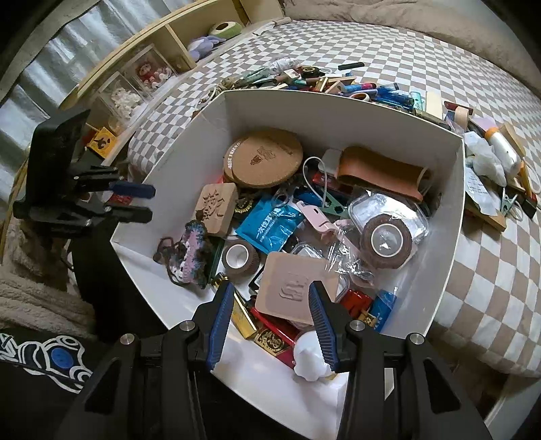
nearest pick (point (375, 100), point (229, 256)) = point (229, 256)
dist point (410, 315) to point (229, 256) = 20.2 cm
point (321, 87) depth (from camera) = 34.8 cm
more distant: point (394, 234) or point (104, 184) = point (104, 184)
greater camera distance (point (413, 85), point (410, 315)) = point (413, 85)
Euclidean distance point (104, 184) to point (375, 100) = 45.1 cm
